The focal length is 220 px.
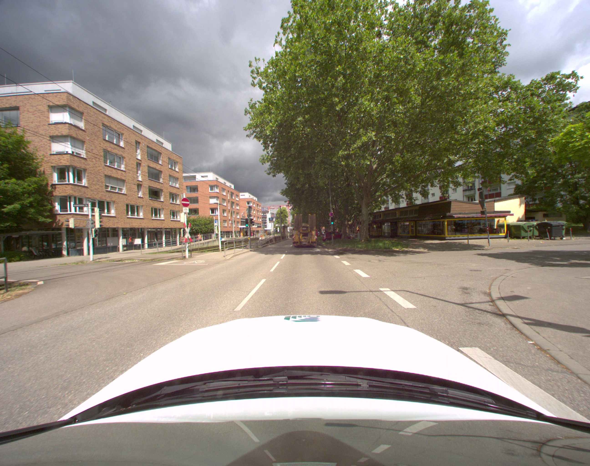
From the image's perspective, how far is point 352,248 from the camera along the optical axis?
1925cm

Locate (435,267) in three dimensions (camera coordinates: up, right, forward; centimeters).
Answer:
(-138, 538, 869)

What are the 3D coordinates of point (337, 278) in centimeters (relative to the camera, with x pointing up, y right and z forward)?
(-151, 127, 730)

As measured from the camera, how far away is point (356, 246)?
19.2m

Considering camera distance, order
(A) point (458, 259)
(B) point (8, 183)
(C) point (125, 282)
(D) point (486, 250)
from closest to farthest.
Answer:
1. (C) point (125, 282)
2. (A) point (458, 259)
3. (D) point (486, 250)
4. (B) point (8, 183)

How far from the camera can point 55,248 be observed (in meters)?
21.7

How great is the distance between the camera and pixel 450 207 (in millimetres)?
21694

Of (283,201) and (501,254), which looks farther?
(283,201)

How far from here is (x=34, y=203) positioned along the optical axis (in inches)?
727

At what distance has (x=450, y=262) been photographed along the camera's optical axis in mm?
9633

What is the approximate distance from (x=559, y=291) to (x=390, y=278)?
11.6 feet

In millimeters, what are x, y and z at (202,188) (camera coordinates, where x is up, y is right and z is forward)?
(10270, -23449, 53544)

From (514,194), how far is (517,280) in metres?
25.4

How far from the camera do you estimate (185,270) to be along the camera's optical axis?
30.7ft

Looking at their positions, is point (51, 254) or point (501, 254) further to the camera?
point (51, 254)

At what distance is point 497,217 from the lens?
20562 millimetres

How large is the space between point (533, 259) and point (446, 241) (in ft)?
36.8

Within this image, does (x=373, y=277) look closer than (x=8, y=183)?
Yes

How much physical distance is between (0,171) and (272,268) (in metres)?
22.7

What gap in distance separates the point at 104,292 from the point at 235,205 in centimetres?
6370

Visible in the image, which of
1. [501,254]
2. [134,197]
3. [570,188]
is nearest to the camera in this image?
[501,254]

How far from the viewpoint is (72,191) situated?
2061cm

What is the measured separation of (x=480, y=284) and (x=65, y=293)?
437 inches
